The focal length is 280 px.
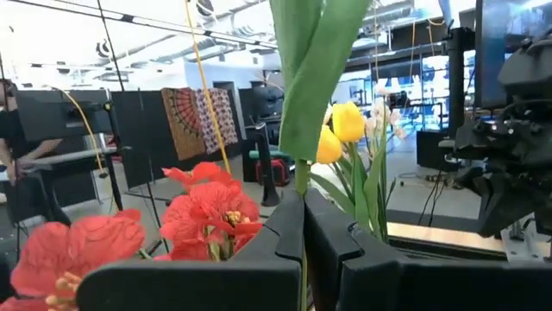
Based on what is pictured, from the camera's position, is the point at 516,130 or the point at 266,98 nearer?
the point at 516,130

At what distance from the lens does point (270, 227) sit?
73 millimetres

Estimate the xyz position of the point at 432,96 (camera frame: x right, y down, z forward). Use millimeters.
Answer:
(2362, -955, 4252)

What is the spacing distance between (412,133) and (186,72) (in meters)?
3.99

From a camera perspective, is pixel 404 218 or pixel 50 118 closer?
pixel 50 118

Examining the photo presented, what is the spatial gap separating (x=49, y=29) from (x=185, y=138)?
239.4 cm

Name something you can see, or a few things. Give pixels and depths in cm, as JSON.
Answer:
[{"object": "green stem", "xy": [304, 60], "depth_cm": 9.0}]

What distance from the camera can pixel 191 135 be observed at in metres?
4.74

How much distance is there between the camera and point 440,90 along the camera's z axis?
13.832ft

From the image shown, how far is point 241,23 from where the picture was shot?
473.7cm

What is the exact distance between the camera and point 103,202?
12.669 ft

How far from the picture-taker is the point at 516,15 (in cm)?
84.4

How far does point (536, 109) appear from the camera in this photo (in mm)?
332

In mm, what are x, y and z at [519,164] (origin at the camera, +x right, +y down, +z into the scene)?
(288, 7, 329)

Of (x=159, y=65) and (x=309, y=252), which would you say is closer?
(x=309, y=252)

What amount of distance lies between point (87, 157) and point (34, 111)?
563 millimetres

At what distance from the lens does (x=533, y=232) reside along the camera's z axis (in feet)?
1.77

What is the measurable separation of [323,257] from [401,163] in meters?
4.37
